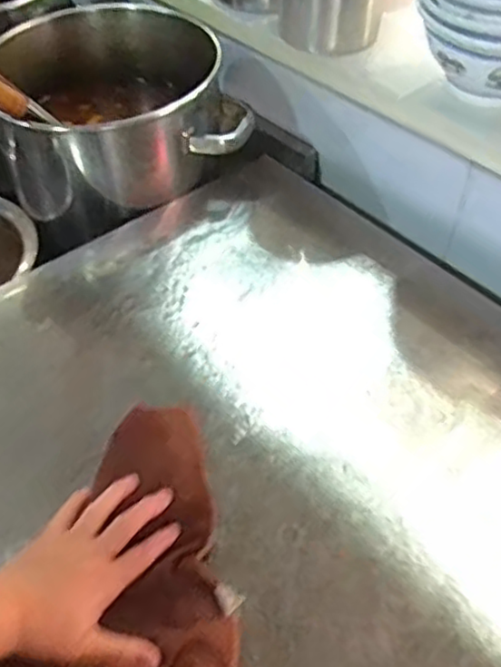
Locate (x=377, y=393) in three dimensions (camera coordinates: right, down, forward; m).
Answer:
(0.124, 0.059, 0.688)

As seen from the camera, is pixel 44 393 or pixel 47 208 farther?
pixel 47 208

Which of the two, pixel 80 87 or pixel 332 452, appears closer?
pixel 332 452

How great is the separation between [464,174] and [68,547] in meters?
0.642

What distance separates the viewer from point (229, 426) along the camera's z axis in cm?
64.3

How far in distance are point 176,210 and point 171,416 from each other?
13.89 inches

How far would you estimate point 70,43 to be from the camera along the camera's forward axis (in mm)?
924

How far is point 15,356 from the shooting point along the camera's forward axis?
0.700 metres

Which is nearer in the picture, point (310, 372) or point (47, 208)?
point (310, 372)

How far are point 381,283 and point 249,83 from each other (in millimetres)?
467

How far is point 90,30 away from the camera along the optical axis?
925 millimetres

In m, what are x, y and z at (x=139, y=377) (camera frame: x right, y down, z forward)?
(-0.110, 0.044, 0.683)

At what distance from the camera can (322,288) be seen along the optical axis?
0.779 m

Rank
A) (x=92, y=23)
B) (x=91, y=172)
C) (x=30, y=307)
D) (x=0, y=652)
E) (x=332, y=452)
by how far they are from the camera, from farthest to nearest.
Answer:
(x=92, y=23), (x=91, y=172), (x=30, y=307), (x=332, y=452), (x=0, y=652)

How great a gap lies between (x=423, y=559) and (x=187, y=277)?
15.28 inches

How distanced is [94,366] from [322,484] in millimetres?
254

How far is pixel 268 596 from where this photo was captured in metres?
0.542

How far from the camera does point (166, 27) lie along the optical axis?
95.6 centimetres

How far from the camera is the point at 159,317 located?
0.736 metres

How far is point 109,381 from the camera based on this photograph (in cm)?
68.1

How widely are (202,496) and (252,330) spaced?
0.672ft

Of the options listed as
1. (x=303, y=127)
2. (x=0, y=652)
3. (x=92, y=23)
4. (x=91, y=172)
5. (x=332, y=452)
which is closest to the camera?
(x=0, y=652)

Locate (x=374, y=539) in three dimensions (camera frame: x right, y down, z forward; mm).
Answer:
(102, 170, 576)
